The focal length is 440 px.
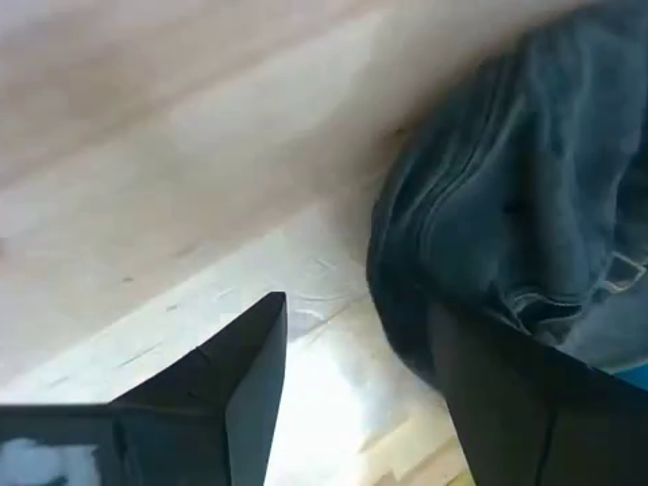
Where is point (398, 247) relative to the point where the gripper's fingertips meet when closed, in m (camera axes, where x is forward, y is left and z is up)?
(0.037, -0.014, 0.017)

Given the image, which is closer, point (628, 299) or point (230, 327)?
point (230, 327)

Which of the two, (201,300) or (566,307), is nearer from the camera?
(201,300)

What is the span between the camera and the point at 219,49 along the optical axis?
0.108 m

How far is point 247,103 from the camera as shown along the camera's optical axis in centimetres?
11.6

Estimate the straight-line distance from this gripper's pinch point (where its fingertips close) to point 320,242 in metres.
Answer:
0.044

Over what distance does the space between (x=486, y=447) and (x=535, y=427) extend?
18 mm

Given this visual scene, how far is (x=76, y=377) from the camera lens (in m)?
0.127

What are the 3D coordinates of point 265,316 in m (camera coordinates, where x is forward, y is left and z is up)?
(0.089, 0.012, -0.015)

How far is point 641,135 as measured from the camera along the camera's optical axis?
0.165 meters

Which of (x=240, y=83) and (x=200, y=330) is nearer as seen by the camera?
(x=240, y=83)

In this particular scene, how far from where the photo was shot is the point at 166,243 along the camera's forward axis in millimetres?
123

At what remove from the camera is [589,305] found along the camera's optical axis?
173 mm

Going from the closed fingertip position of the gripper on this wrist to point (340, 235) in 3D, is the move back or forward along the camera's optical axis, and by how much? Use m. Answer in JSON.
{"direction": "forward", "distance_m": 0.041}

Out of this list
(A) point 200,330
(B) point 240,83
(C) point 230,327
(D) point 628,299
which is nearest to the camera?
(C) point 230,327

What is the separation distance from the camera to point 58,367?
0.123m

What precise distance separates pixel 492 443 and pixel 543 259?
0.101 m

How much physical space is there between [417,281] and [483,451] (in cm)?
7.7

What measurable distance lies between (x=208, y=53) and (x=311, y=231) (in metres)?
0.061

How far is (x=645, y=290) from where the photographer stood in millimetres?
177

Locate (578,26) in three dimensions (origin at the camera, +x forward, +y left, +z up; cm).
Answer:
(14.4, -8.4, 7.2)

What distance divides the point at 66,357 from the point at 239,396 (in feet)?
0.275

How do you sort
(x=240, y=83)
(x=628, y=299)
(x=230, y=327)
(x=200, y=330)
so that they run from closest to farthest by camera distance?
(x=230, y=327), (x=240, y=83), (x=200, y=330), (x=628, y=299)

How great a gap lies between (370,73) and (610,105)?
0.300ft

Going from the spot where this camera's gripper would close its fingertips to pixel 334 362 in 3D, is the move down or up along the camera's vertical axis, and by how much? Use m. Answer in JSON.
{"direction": "down", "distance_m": 0.029}

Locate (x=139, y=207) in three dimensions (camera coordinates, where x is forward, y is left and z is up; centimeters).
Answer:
(11.5, 4.8, 0.9)

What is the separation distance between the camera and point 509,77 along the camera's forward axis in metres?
0.139
